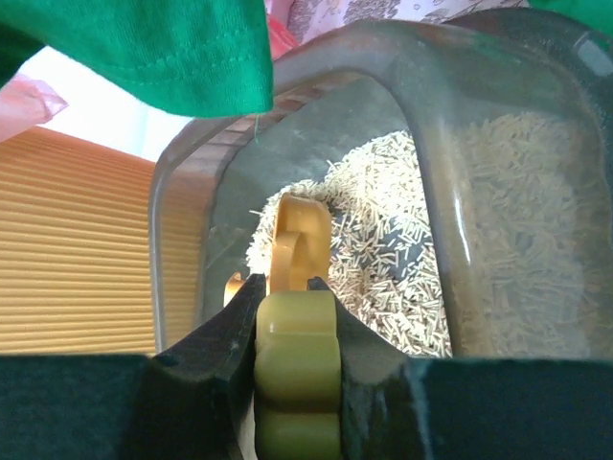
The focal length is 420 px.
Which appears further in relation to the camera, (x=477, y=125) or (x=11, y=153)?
(x=11, y=153)

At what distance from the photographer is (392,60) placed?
0.103 m

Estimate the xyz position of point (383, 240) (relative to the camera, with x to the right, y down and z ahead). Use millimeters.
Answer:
(44, 6, 239)

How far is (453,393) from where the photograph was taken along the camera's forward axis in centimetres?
3.2

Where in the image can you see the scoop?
(298, 241)

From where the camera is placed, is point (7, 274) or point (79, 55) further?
point (7, 274)

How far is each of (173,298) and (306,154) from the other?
13.2 centimetres

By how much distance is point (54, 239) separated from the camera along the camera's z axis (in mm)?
247

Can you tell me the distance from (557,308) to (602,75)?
6.4 centimetres

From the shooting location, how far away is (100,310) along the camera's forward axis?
0.894ft

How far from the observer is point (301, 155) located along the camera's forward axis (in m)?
0.279

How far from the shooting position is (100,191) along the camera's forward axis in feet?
0.885

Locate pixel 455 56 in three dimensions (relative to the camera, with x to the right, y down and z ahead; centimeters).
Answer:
(3.6, -4.2, 10.3)

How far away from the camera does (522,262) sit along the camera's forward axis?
0.101 m

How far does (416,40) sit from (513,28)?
0.051 meters

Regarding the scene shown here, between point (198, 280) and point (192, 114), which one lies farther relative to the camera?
point (198, 280)

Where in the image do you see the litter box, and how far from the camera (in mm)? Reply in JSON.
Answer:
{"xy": [185, 192], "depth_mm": 272}

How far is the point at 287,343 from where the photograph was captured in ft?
0.266

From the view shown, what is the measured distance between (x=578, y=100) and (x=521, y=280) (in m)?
0.054
